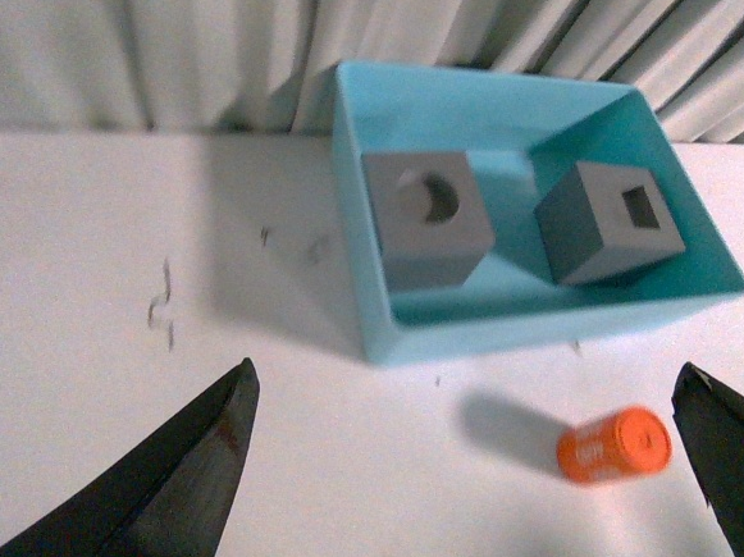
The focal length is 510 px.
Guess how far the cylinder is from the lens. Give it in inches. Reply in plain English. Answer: The camera is separated from the cylinder by 13.7 inches.
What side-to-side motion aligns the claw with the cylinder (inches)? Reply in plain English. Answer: With respect to the gripper tips, the lateral displacement of the cylinder is 5.2 inches to the right.
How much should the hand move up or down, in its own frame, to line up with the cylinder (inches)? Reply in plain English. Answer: In end-effector coordinates, the vertical delta from the gripper's pointing axis to the cylinder is 8.4 inches down.
